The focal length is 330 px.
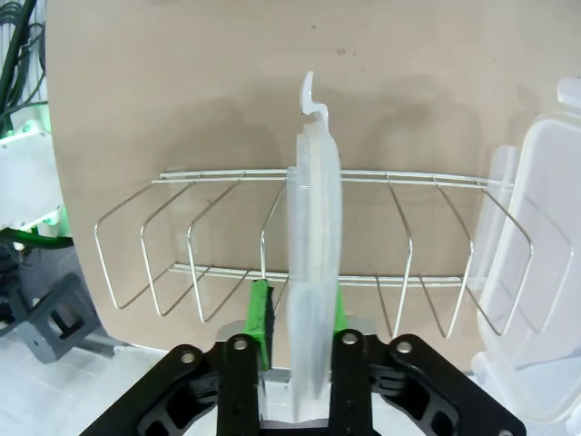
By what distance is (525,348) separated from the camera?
0.179 meters

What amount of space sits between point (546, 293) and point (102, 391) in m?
1.786

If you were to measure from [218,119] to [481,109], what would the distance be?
204mm

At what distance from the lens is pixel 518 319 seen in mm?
192

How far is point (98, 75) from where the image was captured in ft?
0.806

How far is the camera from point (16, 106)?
41.0cm

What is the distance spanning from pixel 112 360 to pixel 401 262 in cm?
178.5

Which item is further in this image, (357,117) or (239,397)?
(357,117)

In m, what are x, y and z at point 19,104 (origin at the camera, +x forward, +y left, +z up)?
(0.413, 0.477, 0.215)

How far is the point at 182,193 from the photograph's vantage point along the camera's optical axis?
275mm

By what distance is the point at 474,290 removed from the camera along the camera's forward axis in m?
0.249

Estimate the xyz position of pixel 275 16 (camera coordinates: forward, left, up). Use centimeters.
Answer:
(21.0, 1.1, 15.3)

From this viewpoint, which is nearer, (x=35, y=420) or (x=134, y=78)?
(x=134, y=78)

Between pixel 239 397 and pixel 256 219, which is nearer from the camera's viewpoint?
pixel 239 397

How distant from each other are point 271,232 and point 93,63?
0.231 metres

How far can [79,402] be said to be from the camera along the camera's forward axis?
126.5 centimetres

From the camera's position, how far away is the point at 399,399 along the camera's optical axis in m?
0.094
